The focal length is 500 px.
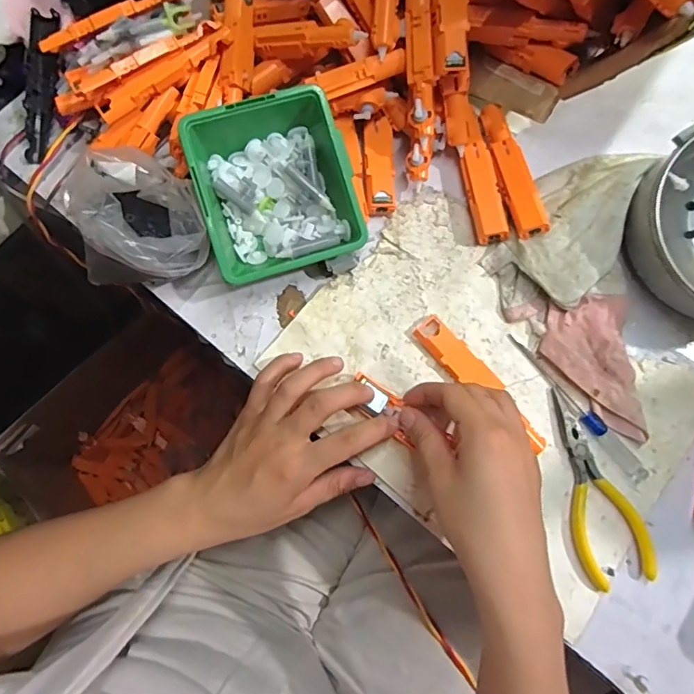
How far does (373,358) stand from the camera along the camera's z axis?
38.5 centimetres

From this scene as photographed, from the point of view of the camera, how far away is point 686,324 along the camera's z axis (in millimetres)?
407

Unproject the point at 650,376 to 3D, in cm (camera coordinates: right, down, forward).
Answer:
(22.4, 1.7, 40.0)

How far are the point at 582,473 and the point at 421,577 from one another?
16.6 centimetres

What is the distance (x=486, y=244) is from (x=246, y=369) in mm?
212

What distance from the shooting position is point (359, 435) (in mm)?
342

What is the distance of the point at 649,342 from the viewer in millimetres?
406

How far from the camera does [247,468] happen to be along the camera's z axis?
34.1cm

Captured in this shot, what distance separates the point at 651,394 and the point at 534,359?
0.086m

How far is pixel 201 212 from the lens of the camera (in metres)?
0.330

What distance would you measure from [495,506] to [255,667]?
0.232m

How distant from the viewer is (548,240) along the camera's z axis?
392mm

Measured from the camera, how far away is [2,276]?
2.831 feet

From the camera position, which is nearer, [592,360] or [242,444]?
[242,444]

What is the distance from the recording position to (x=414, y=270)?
398mm

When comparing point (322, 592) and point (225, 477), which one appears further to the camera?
point (322, 592)

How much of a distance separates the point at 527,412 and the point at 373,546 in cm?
19.5

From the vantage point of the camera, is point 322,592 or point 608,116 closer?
point 608,116

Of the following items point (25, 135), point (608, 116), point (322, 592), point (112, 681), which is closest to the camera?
point (112, 681)

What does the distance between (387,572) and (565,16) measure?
469mm

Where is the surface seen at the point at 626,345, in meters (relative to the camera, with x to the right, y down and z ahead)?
(0.209, -0.005, 0.402)

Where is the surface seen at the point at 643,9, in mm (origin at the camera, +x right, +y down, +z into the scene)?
(203, -234, 332)

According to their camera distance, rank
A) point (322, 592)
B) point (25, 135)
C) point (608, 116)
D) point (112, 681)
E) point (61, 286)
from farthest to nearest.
point (61, 286), point (322, 592), point (608, 116), point (25, 135), point (112, 681)
